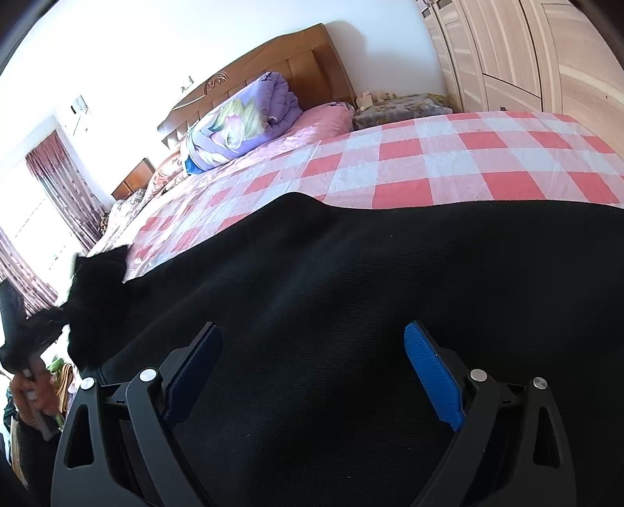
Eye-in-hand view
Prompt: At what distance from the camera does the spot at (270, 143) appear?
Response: 105.7 centimetres

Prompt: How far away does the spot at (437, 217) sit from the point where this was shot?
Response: 14.2 centimetres

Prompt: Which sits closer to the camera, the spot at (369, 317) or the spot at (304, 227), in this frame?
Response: the spot at (369, 317)

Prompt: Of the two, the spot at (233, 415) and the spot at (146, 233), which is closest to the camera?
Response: the spot at (233, 415)

